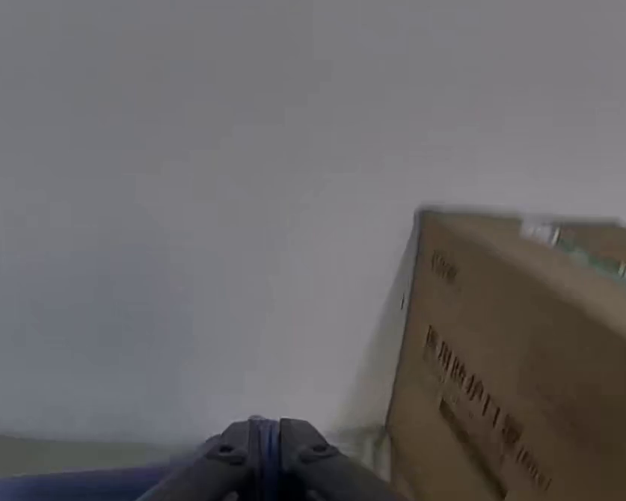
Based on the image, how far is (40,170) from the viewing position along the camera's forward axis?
1.899 feet

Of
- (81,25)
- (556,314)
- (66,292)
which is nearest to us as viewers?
(556,314)

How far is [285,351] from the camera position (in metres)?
0.778

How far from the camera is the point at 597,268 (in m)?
0.471

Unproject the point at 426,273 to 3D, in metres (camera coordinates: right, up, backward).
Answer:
(0.198, -0.039, -0.725)

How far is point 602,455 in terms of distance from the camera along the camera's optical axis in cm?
31.7

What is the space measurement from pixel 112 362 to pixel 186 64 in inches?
21.20

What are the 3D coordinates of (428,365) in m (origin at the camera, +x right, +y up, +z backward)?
(0.202, -0.197, -0.706)

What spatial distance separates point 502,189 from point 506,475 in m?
0.523

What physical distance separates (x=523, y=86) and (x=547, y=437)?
2.026 feet

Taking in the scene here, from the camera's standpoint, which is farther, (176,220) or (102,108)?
(176,220)

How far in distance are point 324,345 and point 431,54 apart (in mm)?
559

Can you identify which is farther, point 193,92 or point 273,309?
point 273,309

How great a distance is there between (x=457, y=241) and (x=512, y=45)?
1.317 feet

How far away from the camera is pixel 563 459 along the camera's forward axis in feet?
1.209

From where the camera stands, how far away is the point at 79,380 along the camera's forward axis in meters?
0.702

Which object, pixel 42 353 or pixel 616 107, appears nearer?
pixel 42 353

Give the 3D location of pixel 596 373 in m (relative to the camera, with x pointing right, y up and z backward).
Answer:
(0.276, -0.116, -0.343)

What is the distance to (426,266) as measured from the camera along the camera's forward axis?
0.726 m

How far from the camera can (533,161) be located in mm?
772

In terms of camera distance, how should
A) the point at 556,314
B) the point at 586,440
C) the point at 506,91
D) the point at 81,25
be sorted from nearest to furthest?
1. the point at 586,440
2. the point at 556,314
3. the point at 81,25
4. the point at 506,91

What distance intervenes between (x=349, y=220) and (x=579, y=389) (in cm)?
45.9

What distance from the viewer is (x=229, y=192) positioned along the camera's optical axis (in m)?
0.664
